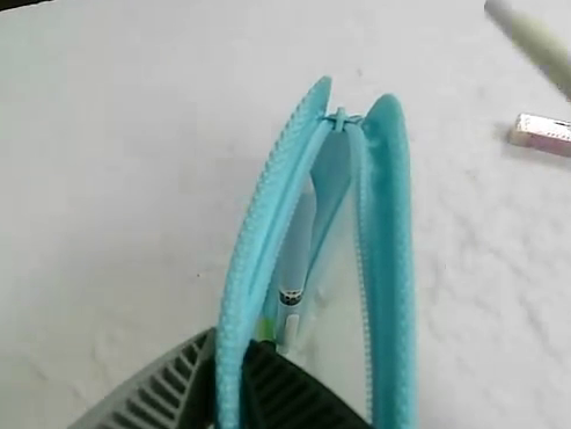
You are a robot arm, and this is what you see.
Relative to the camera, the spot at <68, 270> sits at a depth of 0.344 meters.
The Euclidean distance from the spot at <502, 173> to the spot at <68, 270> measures 0.301 meters.
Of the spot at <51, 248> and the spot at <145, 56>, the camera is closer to the spot at <51, 248>.
